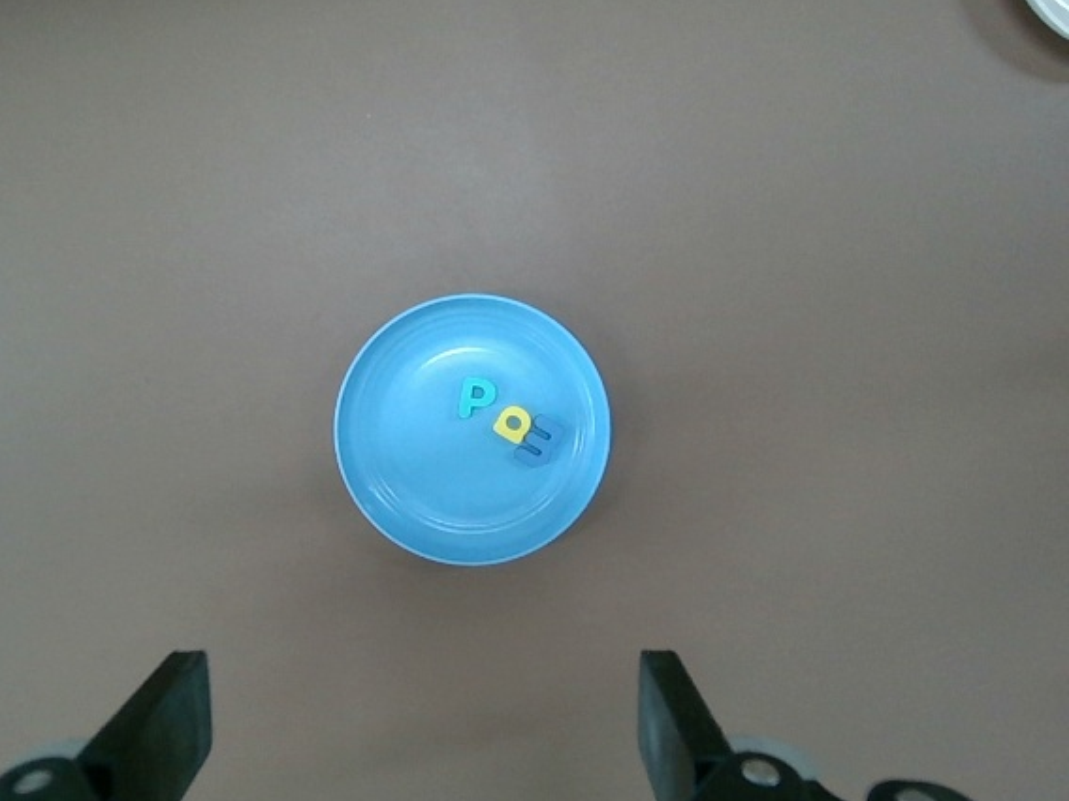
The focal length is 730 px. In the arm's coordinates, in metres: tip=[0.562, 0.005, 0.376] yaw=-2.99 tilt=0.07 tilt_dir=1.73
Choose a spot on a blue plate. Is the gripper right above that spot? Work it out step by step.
Blue plate: pixel (473, 407)
Spot straight below the gripper: (458, 395)
Gap right in the picture ≈ 0.011 m
Gap up in the picture ≈ -0.009 m
Picture right, in the arm's axes = (cos(yaw), sin(yaw)) = (cos(-2.99), sin(-2.99)) = (-0.989, -0.151)
Picture up, in the arm's axes = (-sin(yaw), cos(yaw)) = (0.151, -0.989)
Move = gap right × picture right + gap up × picture up = 0.011 × (-0.989, -0.151) + (-0.009) × (0.151, -0.989) = (-0.012, 0.007) m
New position = tip + move = (0.562, 0.005) + (-0.012, 0.007) = (0.550, 0.012) m
Distance to move = √((-0.012)² + 0.007²) = 0.014 m
Lined up (within 0.02 m)? 0.014 < 0.02, so yes
